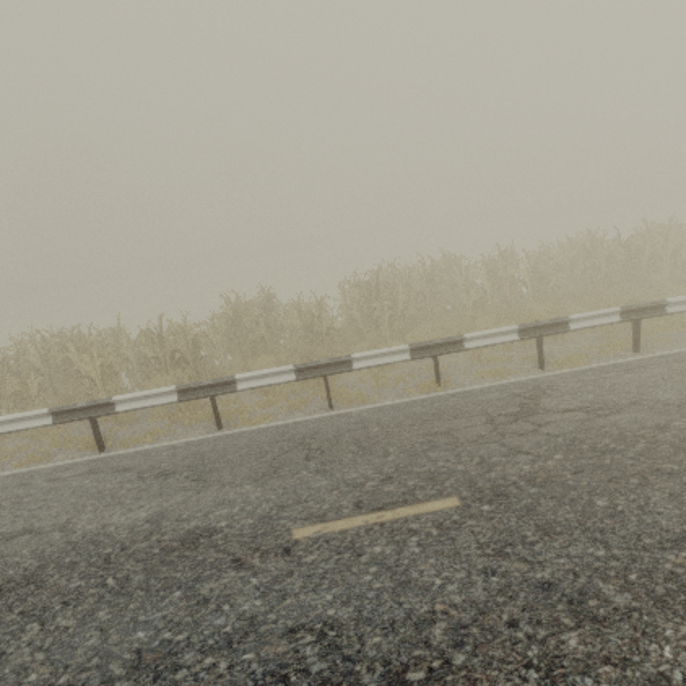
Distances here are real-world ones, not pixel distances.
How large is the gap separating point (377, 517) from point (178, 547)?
2114mm

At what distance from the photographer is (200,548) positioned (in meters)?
5.45

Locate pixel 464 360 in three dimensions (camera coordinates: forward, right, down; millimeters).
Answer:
(11177, 2679, 389)

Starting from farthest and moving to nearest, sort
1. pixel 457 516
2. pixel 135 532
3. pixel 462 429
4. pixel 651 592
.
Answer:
pixel 462 429, pixel 135 532, pixel 457 516, pixel 651 592

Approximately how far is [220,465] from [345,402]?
9.62 ft

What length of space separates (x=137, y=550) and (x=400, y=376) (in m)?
6.05

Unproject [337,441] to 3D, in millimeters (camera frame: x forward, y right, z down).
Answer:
(7580, -57, 1446)

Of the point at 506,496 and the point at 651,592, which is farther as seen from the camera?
the point at 506,496

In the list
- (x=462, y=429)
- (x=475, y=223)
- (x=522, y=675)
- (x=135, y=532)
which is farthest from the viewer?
(x=475, y=223)

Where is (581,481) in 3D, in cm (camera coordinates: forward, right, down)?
(532, 255, 149)

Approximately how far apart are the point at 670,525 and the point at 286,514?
12.5 ft

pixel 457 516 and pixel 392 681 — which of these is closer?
pixel 392 681

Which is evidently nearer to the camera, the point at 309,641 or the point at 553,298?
the point at 309,641

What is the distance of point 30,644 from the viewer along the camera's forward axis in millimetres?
4551

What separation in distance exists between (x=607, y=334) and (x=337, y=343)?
6.20 m

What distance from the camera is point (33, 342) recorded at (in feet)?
44.5

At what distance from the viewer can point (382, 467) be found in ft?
21.2

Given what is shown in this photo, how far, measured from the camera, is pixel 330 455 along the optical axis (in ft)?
23.3

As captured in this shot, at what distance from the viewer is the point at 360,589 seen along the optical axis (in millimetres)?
4409

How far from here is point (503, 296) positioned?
15.6 m

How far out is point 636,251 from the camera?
15616 millimetres

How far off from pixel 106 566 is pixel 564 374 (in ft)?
24.0
